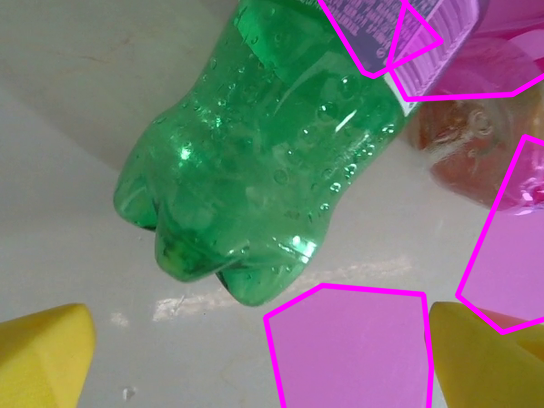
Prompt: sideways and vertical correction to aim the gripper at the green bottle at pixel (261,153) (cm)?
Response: right: 0.0; up: 4.2

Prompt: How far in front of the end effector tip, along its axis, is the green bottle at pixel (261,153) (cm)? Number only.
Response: 1.3

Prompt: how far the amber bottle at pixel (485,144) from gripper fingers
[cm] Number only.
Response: 9.1

